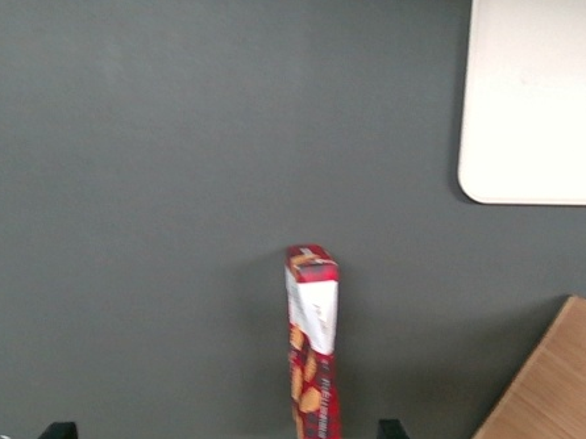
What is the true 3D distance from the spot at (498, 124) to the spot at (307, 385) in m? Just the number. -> 0.364
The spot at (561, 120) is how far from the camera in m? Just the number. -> 0.606
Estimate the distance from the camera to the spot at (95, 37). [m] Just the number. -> 0.562
